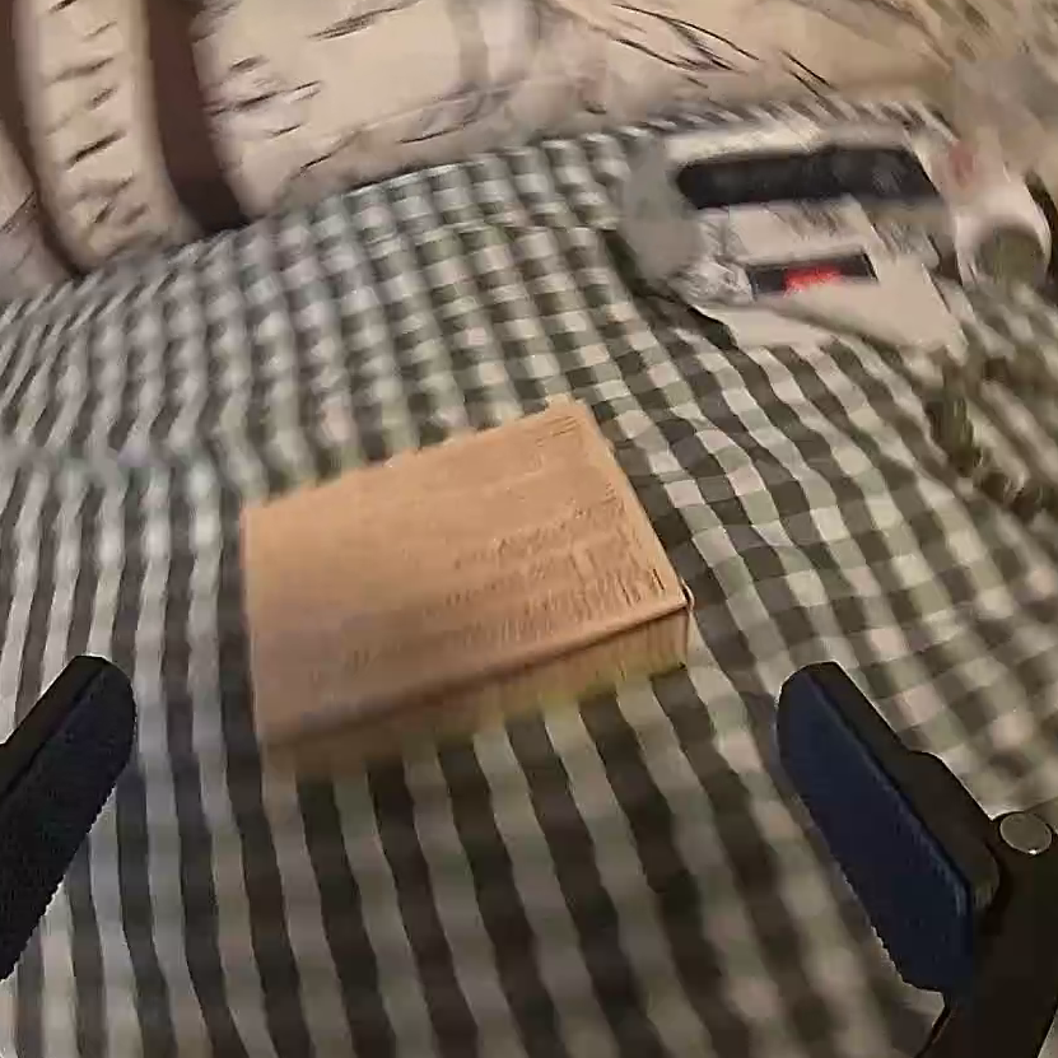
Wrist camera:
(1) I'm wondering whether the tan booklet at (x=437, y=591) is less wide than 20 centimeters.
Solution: yep
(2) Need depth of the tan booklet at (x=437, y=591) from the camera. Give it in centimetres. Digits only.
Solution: 18.5
